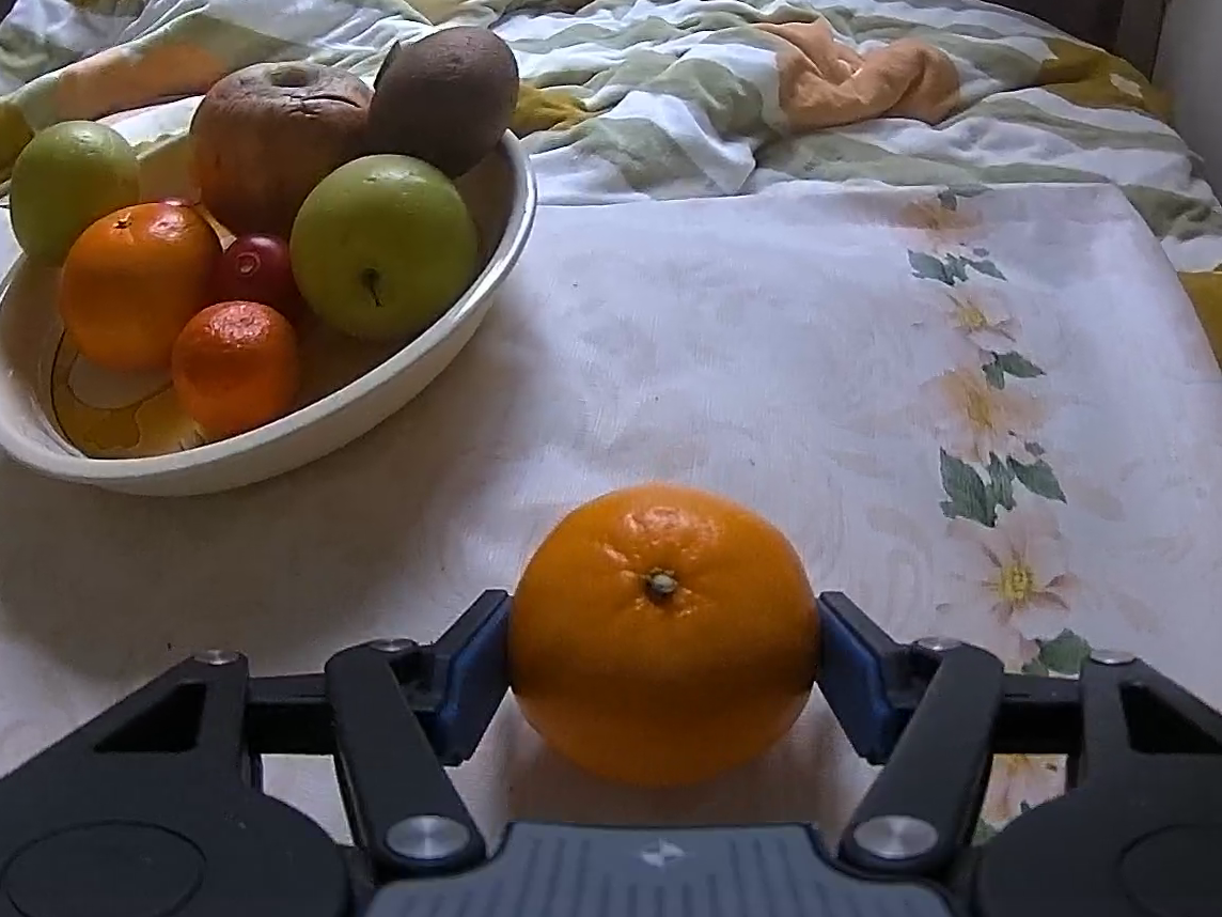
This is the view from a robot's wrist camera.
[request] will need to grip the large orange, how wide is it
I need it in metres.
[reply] I'd put it at 0.048 metres.
